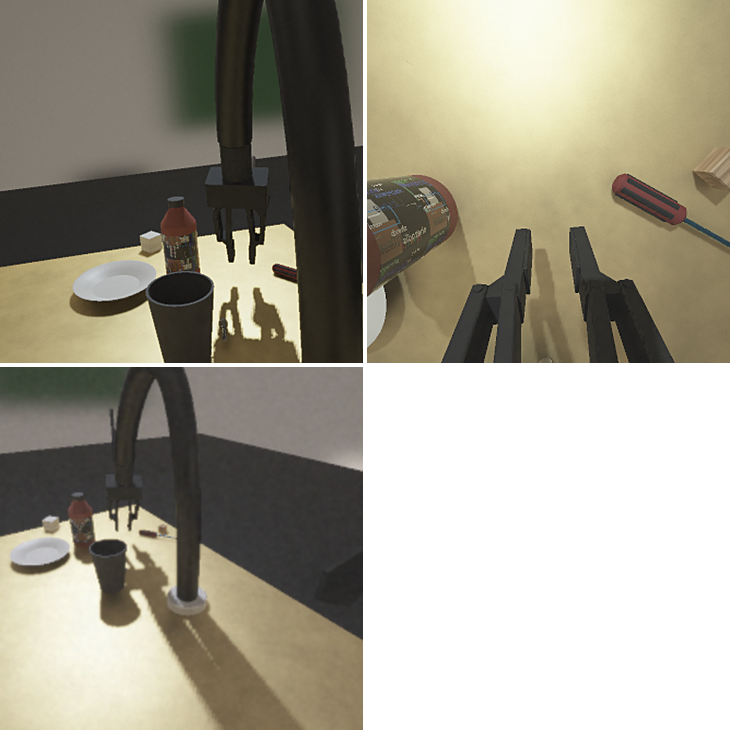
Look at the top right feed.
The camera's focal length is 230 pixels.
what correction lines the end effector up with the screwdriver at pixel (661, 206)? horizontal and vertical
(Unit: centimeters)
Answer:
8 centimeters right, then 1 centimeter up
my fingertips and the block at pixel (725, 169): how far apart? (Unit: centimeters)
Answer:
13 centimeters
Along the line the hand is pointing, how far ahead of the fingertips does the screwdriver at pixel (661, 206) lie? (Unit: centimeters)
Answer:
2 centimeters
